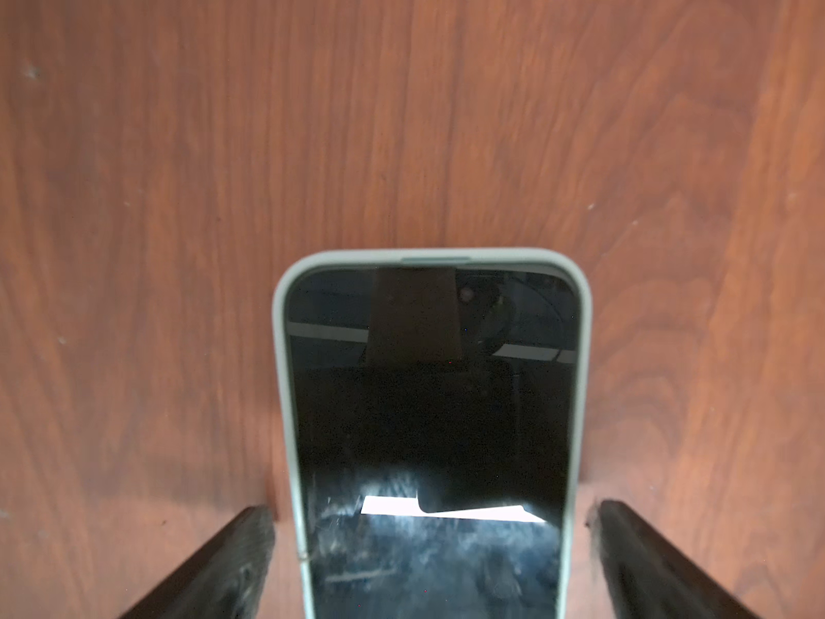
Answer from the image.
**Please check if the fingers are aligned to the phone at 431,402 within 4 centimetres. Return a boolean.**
True

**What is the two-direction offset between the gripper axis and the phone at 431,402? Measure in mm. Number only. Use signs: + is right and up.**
-2, 27

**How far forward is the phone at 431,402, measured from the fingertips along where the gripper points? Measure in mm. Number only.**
12

